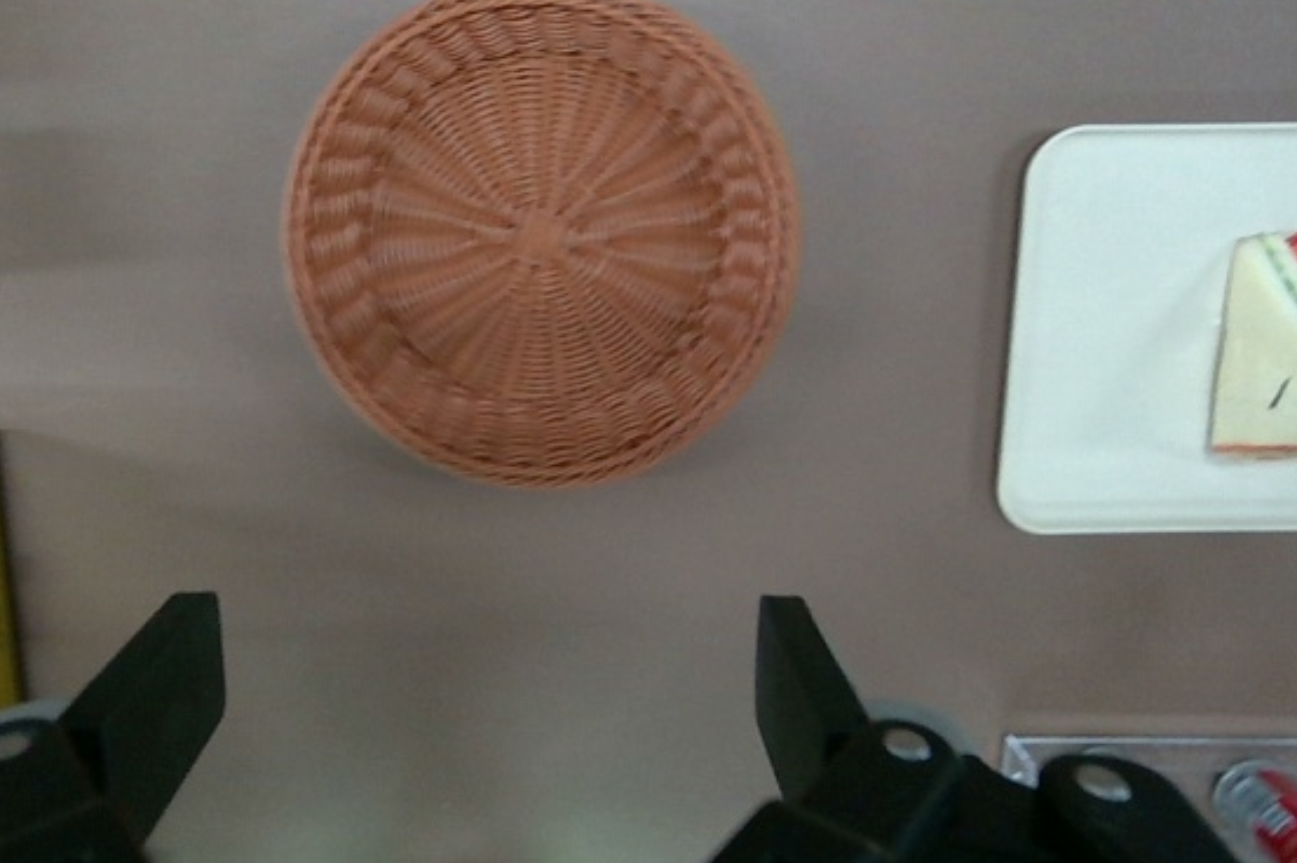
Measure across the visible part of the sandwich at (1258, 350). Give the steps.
Physical span ≈ 13.6 cm
Opposite edges: (1258, 235), (1258, 456)
Apparent span = 456 − 235 = 221 px
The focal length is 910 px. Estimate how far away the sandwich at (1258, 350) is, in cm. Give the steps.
Depth = focal length × physical span / apparent span = 910 × 13.6 / 221 = 56.0 cm
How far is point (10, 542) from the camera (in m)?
0.62
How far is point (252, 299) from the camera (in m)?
0.58
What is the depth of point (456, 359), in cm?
57.4
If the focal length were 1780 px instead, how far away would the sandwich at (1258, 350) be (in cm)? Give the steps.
Depth = focal length × physical span / apparent span = 1780 × 13.6 / 221 = 109.5 cm
